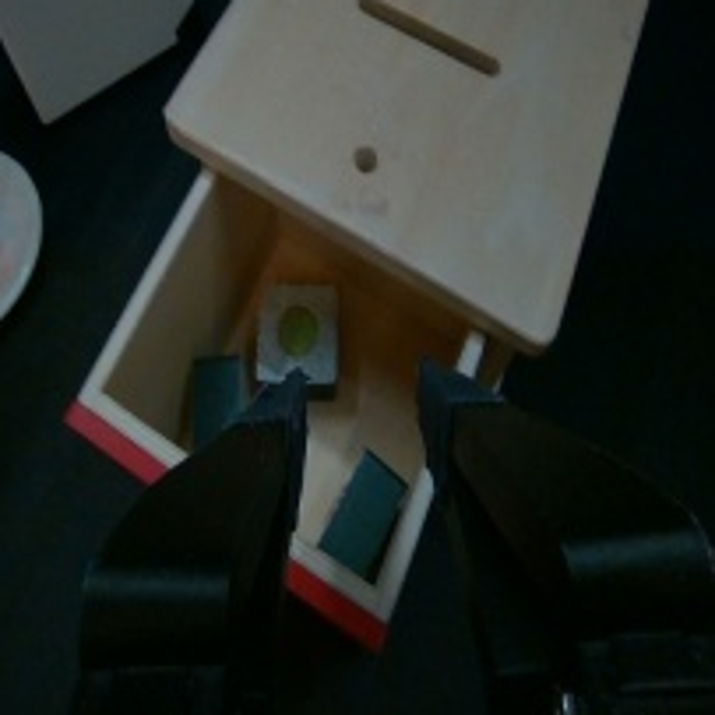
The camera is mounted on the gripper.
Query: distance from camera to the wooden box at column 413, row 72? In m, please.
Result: 0.240 m
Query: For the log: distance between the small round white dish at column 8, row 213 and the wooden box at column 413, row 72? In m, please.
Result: 0.267 m
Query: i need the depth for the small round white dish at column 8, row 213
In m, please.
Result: 0.339 m
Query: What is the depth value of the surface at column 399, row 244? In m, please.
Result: 0.212 m
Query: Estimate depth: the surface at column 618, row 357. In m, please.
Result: 0.347 m
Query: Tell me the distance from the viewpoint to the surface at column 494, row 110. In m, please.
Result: 0.235 m
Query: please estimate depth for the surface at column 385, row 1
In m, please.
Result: 0.252 m
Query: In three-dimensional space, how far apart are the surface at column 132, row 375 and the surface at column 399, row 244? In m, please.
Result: 0.120 m
